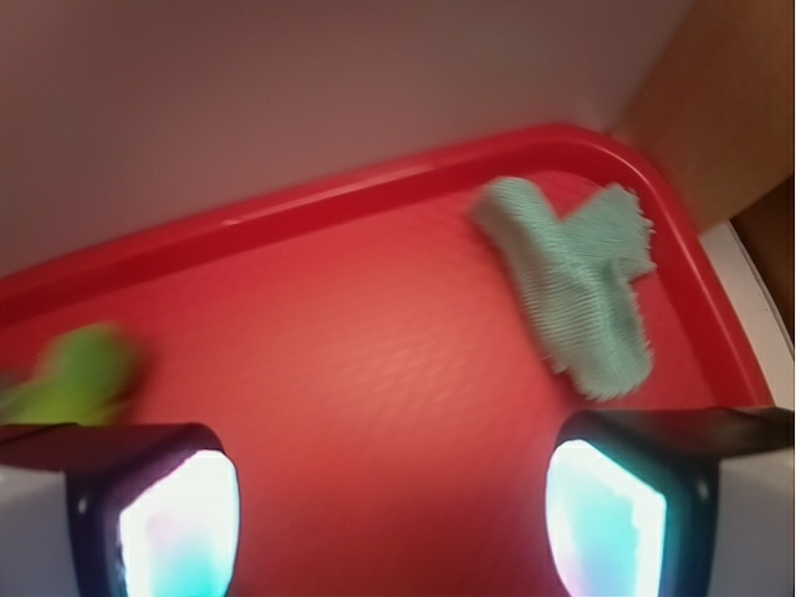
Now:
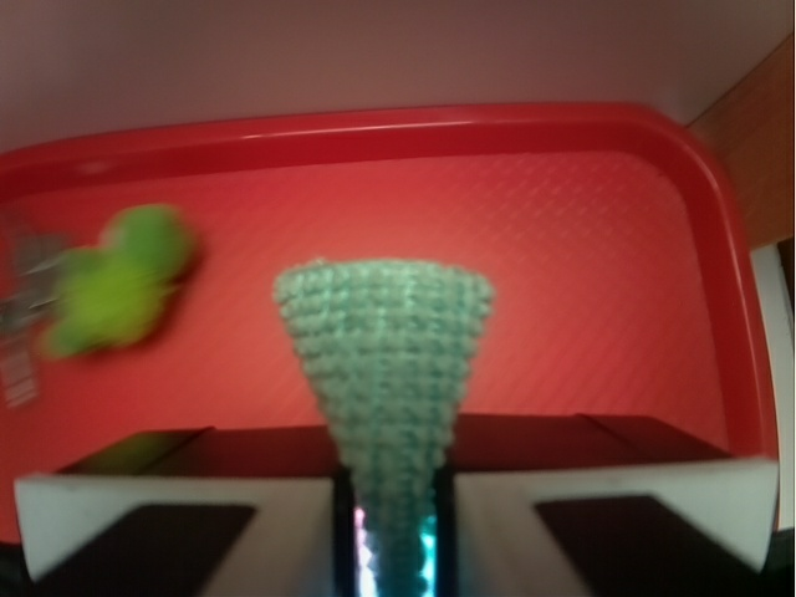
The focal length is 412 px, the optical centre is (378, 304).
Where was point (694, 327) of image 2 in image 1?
[664, 325]
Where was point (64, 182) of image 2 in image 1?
[22, 313]
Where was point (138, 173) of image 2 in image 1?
[90, 291]
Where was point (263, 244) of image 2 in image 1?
[218, 336]
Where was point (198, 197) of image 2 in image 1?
[150, 302]
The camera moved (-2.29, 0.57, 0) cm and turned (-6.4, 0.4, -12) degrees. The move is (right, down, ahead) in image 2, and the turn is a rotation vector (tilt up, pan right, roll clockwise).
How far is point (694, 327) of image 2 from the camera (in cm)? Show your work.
Same point in image 1: (664, 325)
Lens distortion: too large to triangulate
Depth ≈ 19.8 cm
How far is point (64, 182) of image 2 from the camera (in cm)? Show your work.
Same point in image 1: (22, 313)
Lens distortion: too large to triangulate
Depth ≈ 19.9 cm
